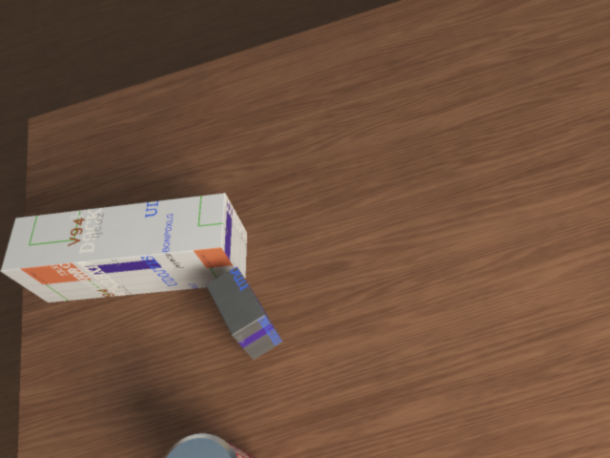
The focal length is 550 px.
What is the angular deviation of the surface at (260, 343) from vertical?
~0 degrees
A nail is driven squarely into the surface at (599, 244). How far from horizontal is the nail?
~90 degrees
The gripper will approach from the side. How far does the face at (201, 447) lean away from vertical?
~90 degrees
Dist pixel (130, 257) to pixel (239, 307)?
~13.6 cm
